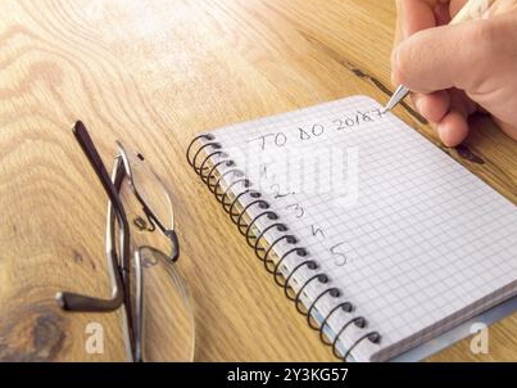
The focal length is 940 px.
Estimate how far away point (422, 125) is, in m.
0.463
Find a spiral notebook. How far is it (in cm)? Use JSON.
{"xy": [372, 225], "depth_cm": 38.7}
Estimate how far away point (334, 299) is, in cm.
35.4
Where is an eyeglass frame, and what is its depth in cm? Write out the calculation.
Pixel: (125, 244)
Endpoints: (81, 121), (132, 360)
Size in pixels = sqrt((132 - 81)^2 + (360 - 121)^2) = 244 px
Actual size: about 9.2 cm
Distance from the camera = focal length * actual size / size in pixels = 940 * 9.2 / 244 = 35.4 cm
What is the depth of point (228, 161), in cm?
42.0
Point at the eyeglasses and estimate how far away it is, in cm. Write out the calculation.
Pixel: (149, 260)
Endpoints: (82, 123), (162, 360)
Size in pixels = sqrt((162 - 82)^2 + (360 - 123)^2) = 250 px
Actual size: about 9.6 cm
Distance from the camera = focal length * actual size / size in pixels = 940 * 9.6 / 250 = 36.1 cm
